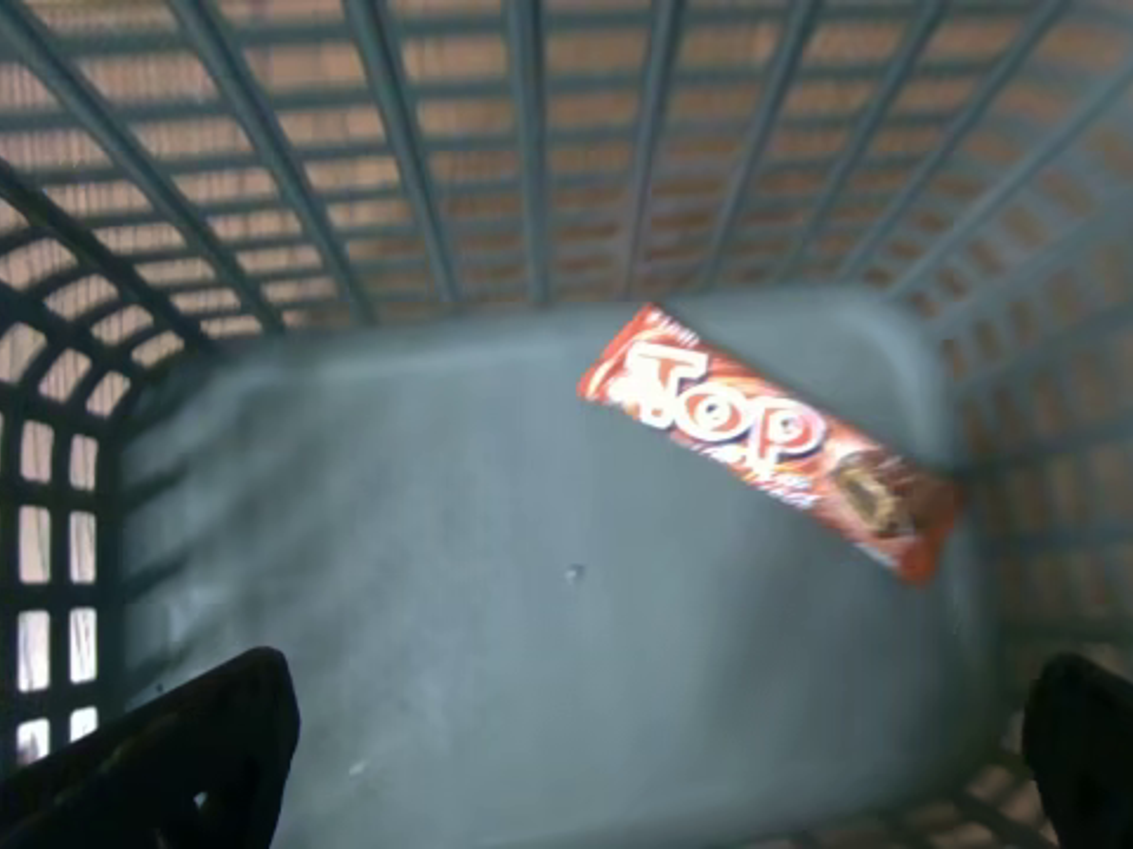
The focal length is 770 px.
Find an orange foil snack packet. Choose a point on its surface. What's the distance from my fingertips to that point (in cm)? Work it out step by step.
Where the fingertips would meet: pixel (649, 697), depth ~ 9.5 cm
Orange foil snack packet: pixel (664, 376), depth ~ 32.9 cm
Ahead = object depth - fingertip depth = 32.9 - 9.5 = 23.4 cm
Right of the fingertips ~ 0.4 cm
Down from the fingertips ~ -5.5 cm
Total distance = sqrt(ahead**2 + right**2 + down**2) = sqrt(23.4**2 + 0.4**2 + (-5.5)**2) = 24.0 cm
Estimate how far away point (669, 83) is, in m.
0.214
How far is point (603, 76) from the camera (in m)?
0.206
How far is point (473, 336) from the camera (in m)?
0.335
